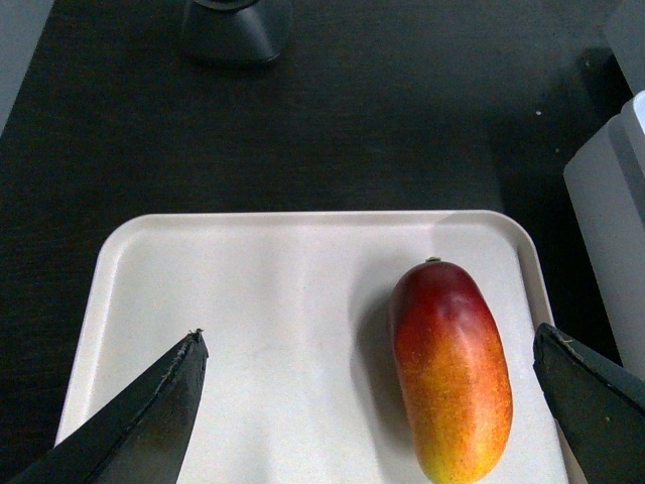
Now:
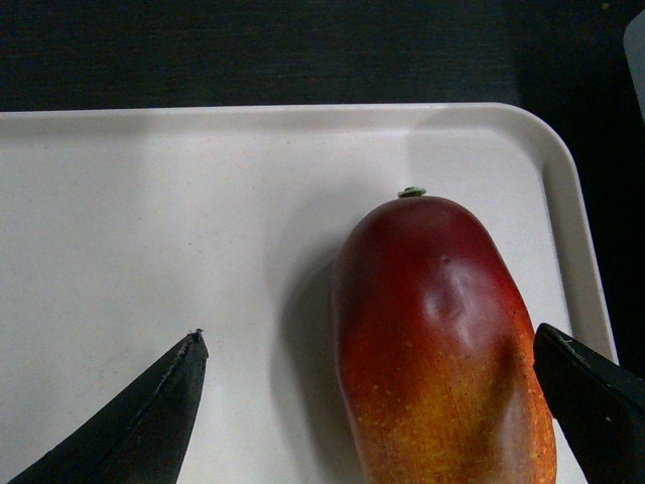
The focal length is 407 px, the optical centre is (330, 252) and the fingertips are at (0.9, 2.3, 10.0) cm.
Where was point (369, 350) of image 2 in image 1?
[410, 334]
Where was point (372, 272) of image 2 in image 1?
[411, 299]
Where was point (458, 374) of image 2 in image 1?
[454, 344]
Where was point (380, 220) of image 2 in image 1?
[415, 273]
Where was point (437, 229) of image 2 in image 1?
[447, 278]
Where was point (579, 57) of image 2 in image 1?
[542, 182]
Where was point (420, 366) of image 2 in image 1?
[435, 340]
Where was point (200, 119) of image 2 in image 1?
[310, 218]
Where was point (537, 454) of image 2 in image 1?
[496, 389]
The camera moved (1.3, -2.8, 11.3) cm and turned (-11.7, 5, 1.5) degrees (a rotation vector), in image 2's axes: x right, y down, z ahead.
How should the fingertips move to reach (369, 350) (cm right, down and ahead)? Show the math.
Match in image 1: (410, 334)
Lens distortion: small
Without the rotation = (410, 334) rotated by (11.7, -5, -1.5) degrees = (373, 248)
Disparity in y = 248 - 350 = -102 px
Pixels from centre = 248 - 252 = -4 px
Depth = (focal length × move down - pixels from centre × move ahead) / disparity = (407 × (-2.8) - (-4) × 11.3) / (-102) = (-1139.6 - (-45.2)) / (-102) = -1094.4 / (-102) = 10.7 cm
Right of the camera = (x - centre x) × depth / focal length = (369 - 330) × 10.7 / 407 = 1.0 cm
Down from the camera = (y - centre y) × depth / focal length = (350 - 252) × 10.7 / 407 = 2.6 cm
From the fingertips = (right, down, depth) - fingertips = (1.0, 2.6, 10.7) - (0.9, 2.3, 10.0) = (0.1, 0.3, 0.7) cm
Would closing now pinch that exact spot? yes
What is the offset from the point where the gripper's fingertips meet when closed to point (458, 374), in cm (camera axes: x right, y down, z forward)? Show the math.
Match in image 1: (454, 344)
Lens distortion: small
Without the rotation = (454, 344) rotated by (11.7, -5, -1.5) degrees = (415, 256)
Disparity in y = 256 - 374 = -118 px
Pixels from centre = 256 - 252 = 4 px
Depth = (focal length × move down - pixels from centre × move ahead) / disparity = (407 × (-2.8) - 4 × 11.3) / (-118) = (-1139.6 - 45.2) / (-118) = -1184.8 / (-118) = 10.0 cm
Right of the camera = (x - centre x) × depth / focal length = (458 - 330) × 10.0 / 407 = 3.1 cm
Down from the camera = (y - centre y) × depth / focal length = (374 - 252) × 10.0 / 407 = 3.0 cm
From the fingertips = (right, down, depth) - fingertips = (3.1, 3.0, 10.0) - (0.9, 2.3, 10.0) = (2.2, 0.7, 0.0) cm
Would closing now pinch that exact spot? maybe
